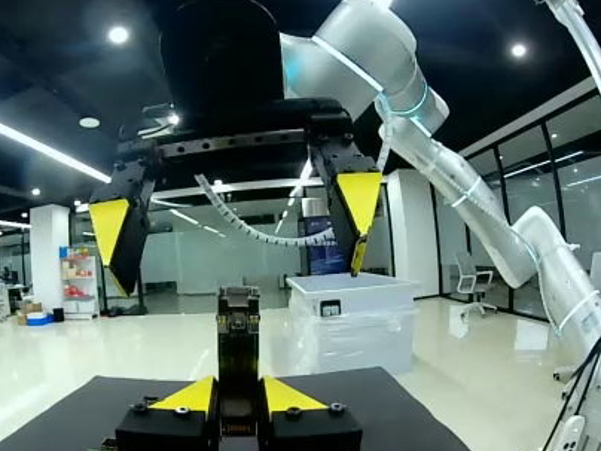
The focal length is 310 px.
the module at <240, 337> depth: 0.3 ft
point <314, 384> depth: 1.9 ft
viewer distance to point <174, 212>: 17.7 ft
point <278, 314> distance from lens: 15.9 ft
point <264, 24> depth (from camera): 0.5 ft
